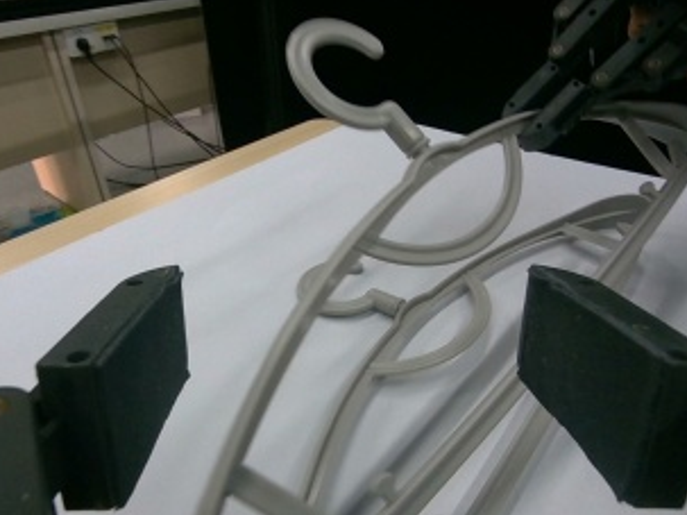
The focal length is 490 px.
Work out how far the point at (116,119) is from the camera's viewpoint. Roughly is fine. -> 64 in.
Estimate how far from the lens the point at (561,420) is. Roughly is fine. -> 4 in.
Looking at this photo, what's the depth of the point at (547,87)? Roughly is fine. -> 11 in.
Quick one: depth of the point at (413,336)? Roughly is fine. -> 12 in.
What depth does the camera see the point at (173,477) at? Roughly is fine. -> 9 in.
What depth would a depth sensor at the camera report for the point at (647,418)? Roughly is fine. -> 3 in.
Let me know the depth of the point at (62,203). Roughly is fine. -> 76 in.
